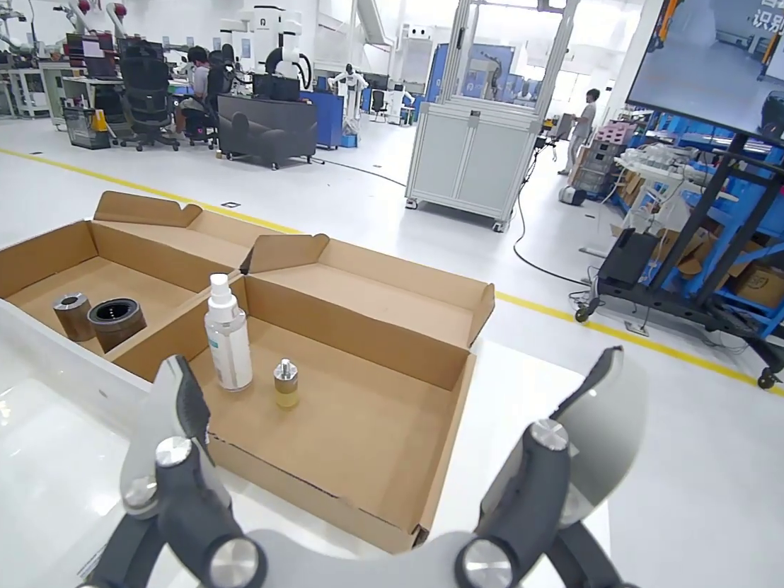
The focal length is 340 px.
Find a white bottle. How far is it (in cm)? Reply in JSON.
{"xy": [226, 320], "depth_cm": 32.9}
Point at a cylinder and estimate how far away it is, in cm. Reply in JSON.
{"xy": [115, 320], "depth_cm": 35.5}
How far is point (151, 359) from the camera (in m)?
0.361
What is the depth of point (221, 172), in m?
3.082
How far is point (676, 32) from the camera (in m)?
1.296
